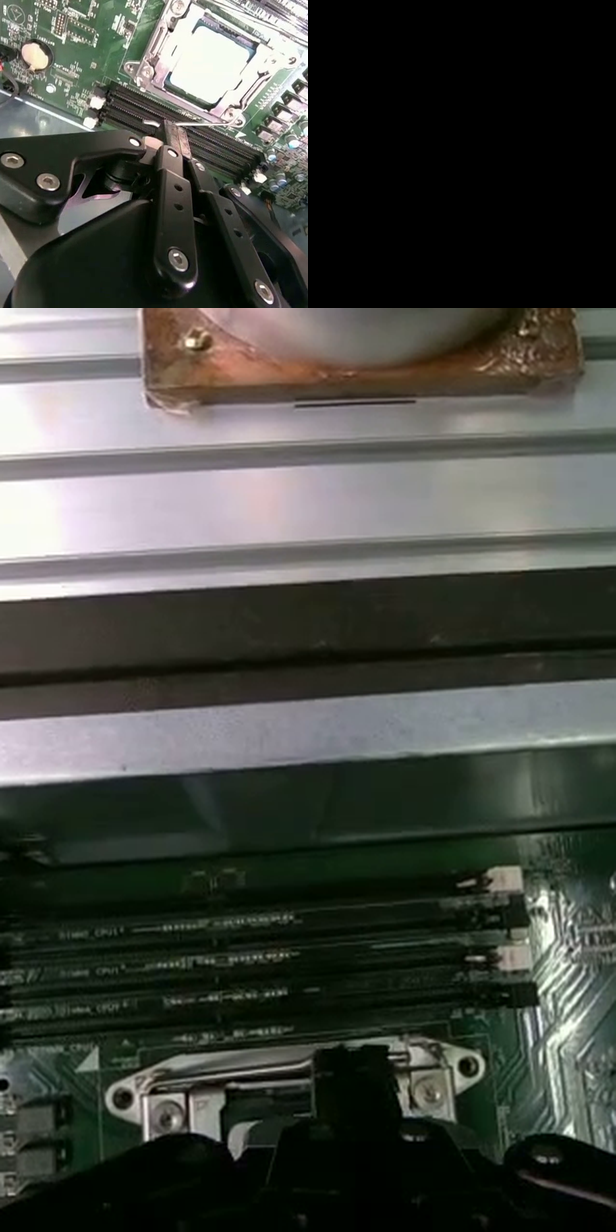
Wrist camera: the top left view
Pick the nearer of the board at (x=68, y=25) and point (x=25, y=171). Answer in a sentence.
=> Of the board at (x=68, y=25) and point (x=25, y=171), nearest the camera position is point (x=25, y=171).
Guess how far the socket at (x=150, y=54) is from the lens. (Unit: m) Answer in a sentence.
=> The estimated depth of the socket at (x=150, y=54) from the camera is 0.17 metres.
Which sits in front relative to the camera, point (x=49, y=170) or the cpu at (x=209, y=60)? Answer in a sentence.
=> Of point (x=49, y=170) and the cpu at (x=209, y=60), the lower depth value goes to point (x=49, y=170).
